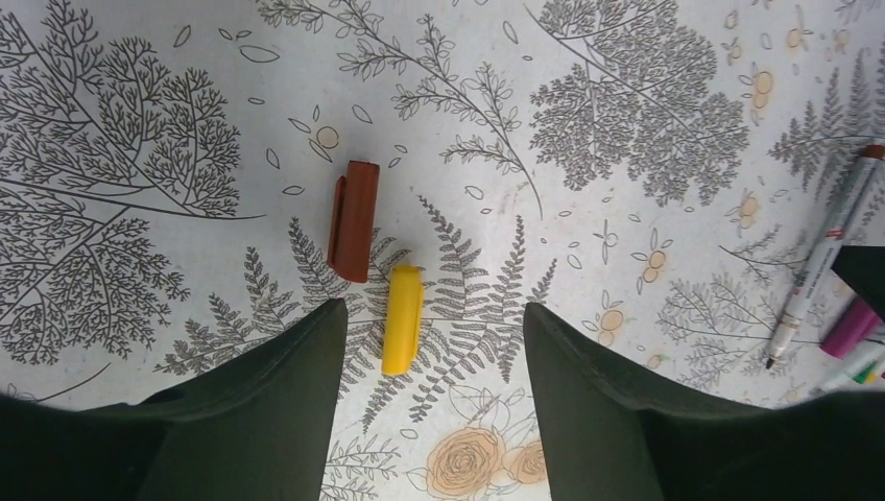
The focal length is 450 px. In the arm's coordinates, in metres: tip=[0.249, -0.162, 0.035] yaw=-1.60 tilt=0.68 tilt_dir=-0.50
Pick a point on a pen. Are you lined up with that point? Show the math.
Pen: pixel (828, 245)
Spot straight below the gripper: (419, 289)
Gap right in the image: about 0.240 m
Gap up in the image: about -0.003 m
Image right, in the arm's axes = (cos(yaw), sin(yaw)) = (cos(-1.60), sin(-1.60)) = (-0.029, -1.000)
Image up, in the arm's axes = (-sin(yaw), cos(yaw)) = (1.000, -0.029)
Move = gap right * image right + gap up * image up = 0.240 * (-0.029, -1.000) + (-0.003) * (1.000, -0.029) = (-0.010, -0.240) m
New position = tip + move = (0.249, -0.162) + (-0.010, -0.240) = (0.239, -0.402) m
Distance to move = sqrt((-0.010)^2 + (-0.240)^2) = 0.240 m
Lined up (within 0.02 m)? 0.240 >= 0.02, so no
